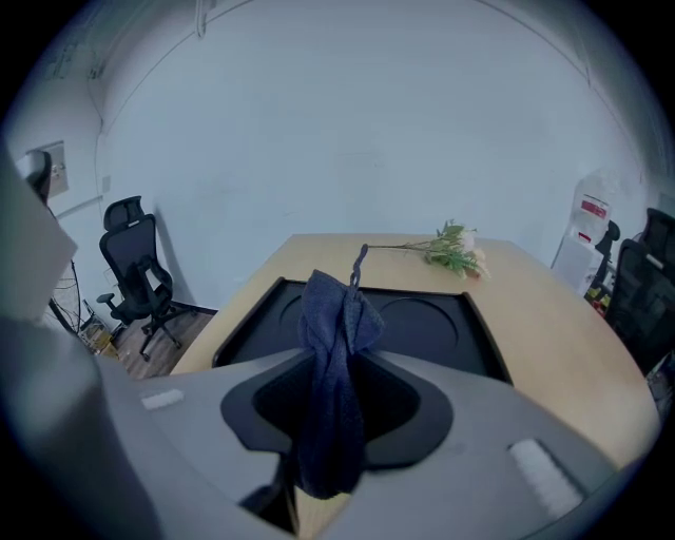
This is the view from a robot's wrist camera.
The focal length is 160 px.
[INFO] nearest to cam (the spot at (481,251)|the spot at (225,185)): the spot at (481,251)
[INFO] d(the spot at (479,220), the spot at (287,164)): 955 mm
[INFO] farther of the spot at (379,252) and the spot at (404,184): the spot at (404,184)
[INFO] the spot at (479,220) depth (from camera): 620 mm
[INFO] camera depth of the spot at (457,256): 331 mm
